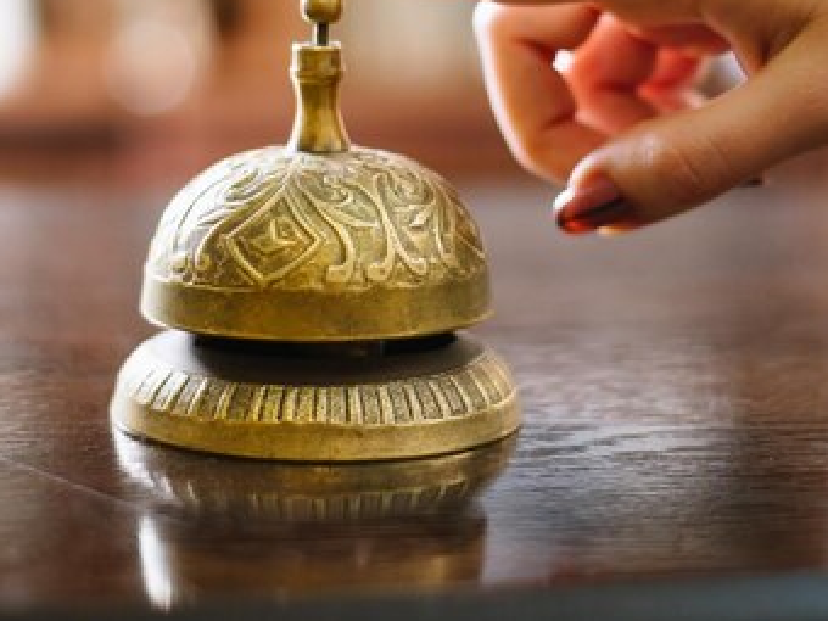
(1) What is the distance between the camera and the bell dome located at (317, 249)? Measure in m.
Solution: 0.533
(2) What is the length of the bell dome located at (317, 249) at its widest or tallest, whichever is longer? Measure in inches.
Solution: 2.6
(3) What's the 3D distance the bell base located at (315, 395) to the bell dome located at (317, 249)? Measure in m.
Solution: 0.029
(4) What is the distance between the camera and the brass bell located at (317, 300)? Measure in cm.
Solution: 53.0
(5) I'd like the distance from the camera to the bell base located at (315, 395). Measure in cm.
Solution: 52.6
